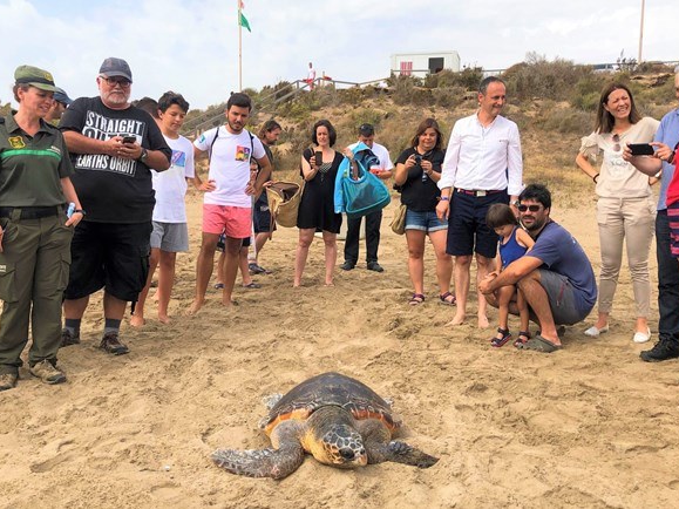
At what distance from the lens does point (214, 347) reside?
15.6 ft

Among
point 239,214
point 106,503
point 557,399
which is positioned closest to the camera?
point 106,503

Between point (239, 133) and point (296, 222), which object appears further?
point (296, 222)

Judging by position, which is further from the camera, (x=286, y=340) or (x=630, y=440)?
(x=286, y=340)

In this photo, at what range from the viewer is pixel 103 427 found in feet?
10.8

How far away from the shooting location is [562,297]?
181 inches

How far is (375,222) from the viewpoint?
26.3 ft

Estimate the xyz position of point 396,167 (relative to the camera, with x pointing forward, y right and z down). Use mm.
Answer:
(5947, 570, -867)

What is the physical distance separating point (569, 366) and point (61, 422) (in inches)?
129

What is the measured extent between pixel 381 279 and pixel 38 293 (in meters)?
4.21

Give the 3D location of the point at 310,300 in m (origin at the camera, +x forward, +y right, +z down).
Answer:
(6.24, -0.31, 0.48)

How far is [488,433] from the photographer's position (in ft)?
10.5

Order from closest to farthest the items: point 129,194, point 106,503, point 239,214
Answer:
point 106,503
point 129,194
point 239,214

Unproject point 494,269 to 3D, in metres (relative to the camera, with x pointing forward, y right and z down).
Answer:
(5.33, 1.38, 0.13)

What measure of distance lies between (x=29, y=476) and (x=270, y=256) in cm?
622

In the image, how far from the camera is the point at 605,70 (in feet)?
99.8

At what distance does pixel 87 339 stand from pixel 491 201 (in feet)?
11.5

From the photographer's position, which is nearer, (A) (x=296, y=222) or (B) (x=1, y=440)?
(B) (x=1, y=440)

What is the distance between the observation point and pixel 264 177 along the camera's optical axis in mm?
6365

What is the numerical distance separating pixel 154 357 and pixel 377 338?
5.84 feet

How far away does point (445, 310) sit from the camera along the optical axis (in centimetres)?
576

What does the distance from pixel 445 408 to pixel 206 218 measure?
3021 millimetres

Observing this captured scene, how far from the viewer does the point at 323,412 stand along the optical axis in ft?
9.89
